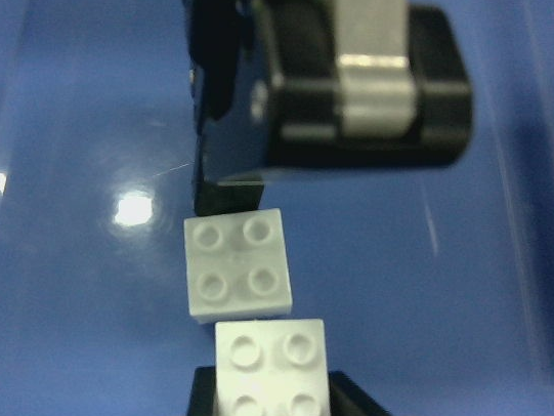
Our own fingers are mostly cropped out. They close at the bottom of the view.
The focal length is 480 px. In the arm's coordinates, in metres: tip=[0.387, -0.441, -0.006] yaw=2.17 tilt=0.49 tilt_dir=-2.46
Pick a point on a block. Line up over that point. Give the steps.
Block: pixel (270, 362)
Spot straight below the gripper: (272, 396)
Offset right in the picture ≈ -0.001 m
Offset up in the picture ≈ 0.008 m
Picture right, in the arm's axes = (cos(yaw), sin(yaw)) = (cos(2.17), sin(2.17)) = (-0.564, 0.826)
Picture up, in the arm's axes = (-sin(yaw), cos(yaw)) = (-0.826, -0.564)
Move = offset right × picture right + offset up × picture up = -0.001 × (-0.564, 0.826) + 0.008 × (-0.826, -0.564) = (-0.006, -0.005) m
New position = tip + move = (0.387, -0.441) + (-0.006, -0.005) = (0.381, -0.446) m
Length of the move = √((-0.006)² + (-0.005)²) = 0.008 m
Lined up already (within 0.02 m)? 0.008 < 0.02, so yes
